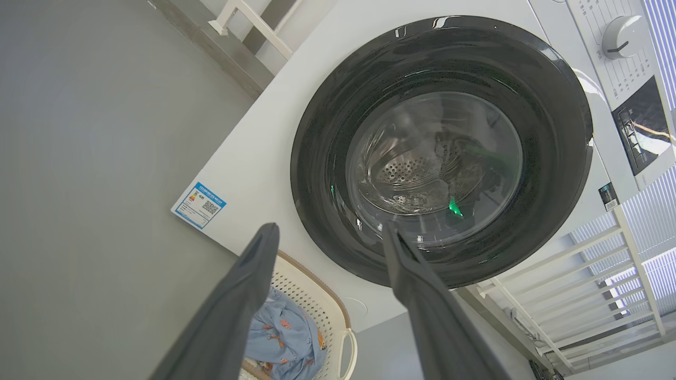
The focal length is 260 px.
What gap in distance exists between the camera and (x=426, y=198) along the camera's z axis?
1.714ft

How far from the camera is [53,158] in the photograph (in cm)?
43.7

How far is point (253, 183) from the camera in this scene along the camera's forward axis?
476 mm

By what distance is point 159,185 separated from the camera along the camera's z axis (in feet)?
1.872

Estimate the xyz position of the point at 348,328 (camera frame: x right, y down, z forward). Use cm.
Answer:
(2.1, 29.8, 54.8)

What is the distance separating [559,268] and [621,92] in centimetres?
172.9

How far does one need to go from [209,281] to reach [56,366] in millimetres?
246

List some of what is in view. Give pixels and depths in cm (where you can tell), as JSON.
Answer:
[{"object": "door", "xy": [317, 131], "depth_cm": 39.0}, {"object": "control knob", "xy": [621, 35], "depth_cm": 32.4}, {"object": "white rack", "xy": [581, 295]}]

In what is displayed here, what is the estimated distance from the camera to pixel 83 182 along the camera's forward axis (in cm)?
45.6

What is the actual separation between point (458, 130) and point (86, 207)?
25.67 inches

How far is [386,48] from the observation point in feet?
1.069

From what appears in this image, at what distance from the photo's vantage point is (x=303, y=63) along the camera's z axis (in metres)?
0.368

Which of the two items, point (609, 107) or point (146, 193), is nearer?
point (609, 107)

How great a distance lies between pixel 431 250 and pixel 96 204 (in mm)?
628

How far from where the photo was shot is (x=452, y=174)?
1.592 feet

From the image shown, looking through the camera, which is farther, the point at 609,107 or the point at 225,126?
the point at 225,126

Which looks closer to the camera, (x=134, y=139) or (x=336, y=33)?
(x=336, y=33)

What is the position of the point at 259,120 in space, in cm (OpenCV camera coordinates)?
(-12.5, -10.6, 41.3)
